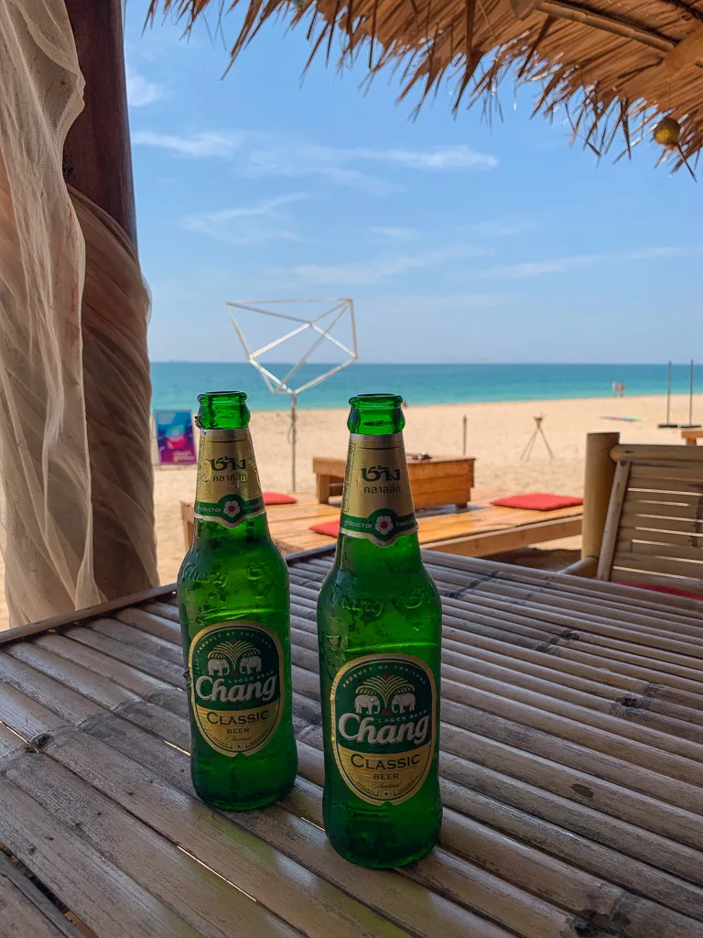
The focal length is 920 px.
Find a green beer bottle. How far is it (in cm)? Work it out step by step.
Location: (378, 657)
Edges: (374, 394), (382, 867)
Span in pixels = √((382 - 374)² + (867 - 394)²) = 473 px
Actual span ≈ 23.3 cm
Distance from the camera = focal length · actual span / span in pixels = 920 · 23.3 / 473 = 45.3 cm
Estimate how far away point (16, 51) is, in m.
0.60
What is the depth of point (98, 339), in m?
0.65
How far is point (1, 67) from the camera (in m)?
0.60
